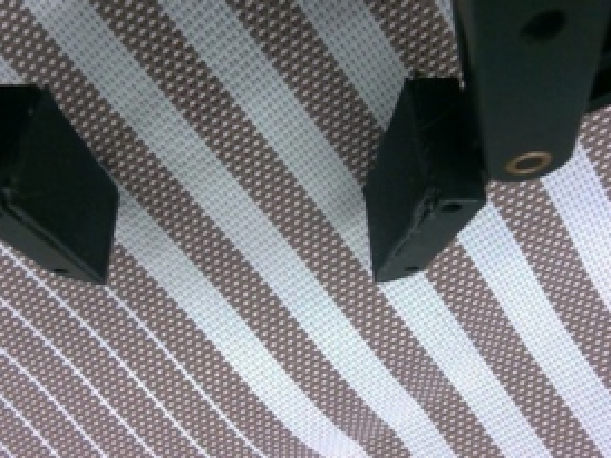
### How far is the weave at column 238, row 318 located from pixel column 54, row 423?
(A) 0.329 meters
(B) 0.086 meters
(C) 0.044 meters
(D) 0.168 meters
B

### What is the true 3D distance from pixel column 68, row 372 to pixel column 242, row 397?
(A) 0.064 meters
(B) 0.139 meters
A

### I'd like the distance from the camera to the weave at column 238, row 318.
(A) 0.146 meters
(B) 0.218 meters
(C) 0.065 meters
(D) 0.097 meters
A

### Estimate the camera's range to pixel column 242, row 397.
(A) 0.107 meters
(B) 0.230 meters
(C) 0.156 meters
C

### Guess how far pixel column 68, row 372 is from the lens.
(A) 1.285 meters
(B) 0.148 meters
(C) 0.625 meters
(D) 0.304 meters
B

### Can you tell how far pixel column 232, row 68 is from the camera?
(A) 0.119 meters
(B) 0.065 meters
A

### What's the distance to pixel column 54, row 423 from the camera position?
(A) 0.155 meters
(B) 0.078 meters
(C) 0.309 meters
A

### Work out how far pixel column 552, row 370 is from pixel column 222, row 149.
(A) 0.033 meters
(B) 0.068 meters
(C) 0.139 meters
C

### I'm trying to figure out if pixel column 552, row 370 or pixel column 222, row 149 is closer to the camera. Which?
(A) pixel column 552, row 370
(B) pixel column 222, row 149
B

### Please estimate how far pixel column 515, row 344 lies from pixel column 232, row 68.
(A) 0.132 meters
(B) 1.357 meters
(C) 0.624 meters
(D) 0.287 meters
A

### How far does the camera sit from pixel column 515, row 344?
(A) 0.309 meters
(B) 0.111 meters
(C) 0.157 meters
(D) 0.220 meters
C

